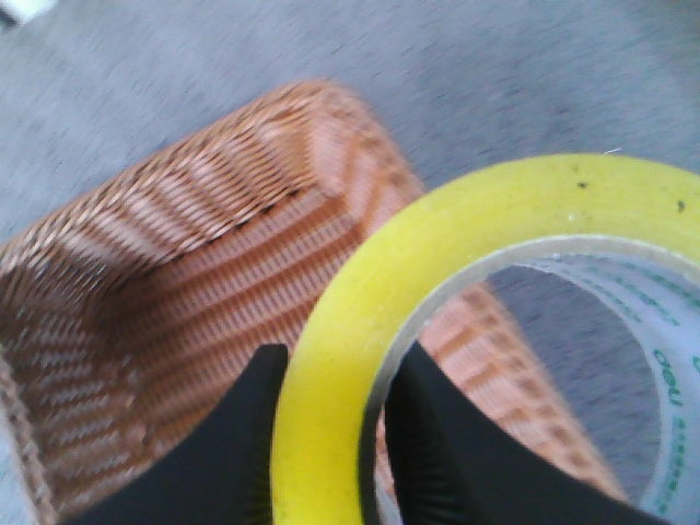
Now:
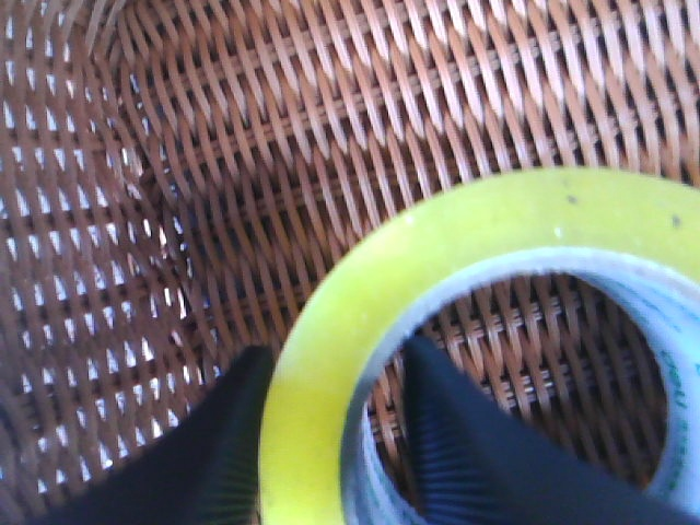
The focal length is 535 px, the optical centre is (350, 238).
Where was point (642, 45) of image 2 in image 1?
hidden
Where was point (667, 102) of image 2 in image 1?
hidden
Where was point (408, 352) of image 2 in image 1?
on the gripper
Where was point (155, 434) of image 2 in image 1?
hidden
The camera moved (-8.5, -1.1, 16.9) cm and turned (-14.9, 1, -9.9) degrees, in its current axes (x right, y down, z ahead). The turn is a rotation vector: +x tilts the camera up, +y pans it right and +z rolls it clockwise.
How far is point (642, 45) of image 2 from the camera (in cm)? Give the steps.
Same point in image 1: hidden, so can't triangulate
Depth ≈ 15.3 cm
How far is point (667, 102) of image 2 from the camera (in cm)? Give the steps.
Same point in image 1: hidden, so can't triangulate
Depth ≈ 15.2 cm
